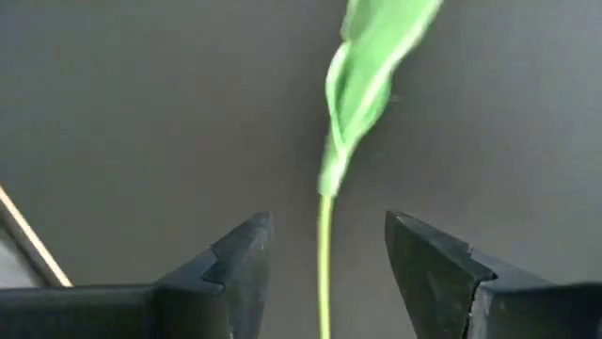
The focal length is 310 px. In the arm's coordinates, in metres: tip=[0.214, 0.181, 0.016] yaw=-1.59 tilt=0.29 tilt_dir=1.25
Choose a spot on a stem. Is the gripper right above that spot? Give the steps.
Stem: at (324, 254)
Going straight down, the gripper lands at: (348, 196)
Error right in the image ≈ -0.009 m
Error up in the image ≈ -0.029 m
Image right, in the arm's axes = (cos(yaw), sin(yaw)) = (cos(-1.59), sin(-1.59)) = (-0.019, -1.000)
Image up, in the arm's axes = (-sin(yaw), cos(yaw)) = (1.000, -0.019)
Move = error right × image right + error up × image up = -0.009 × (-0.019, -1.000) + (-0.029) × (1.000, -0.019) = (-0.029, 0.010) m
Goal = tip + move = (0.214, 0.181) + (-0.029, 0.010) = (0.185, 0.191) m
Length of the move = √((-0.029)² + 0.010²) = 0.031 m
Lined up (within 0.02 m)? 0.031 ≥ 0.02, so no
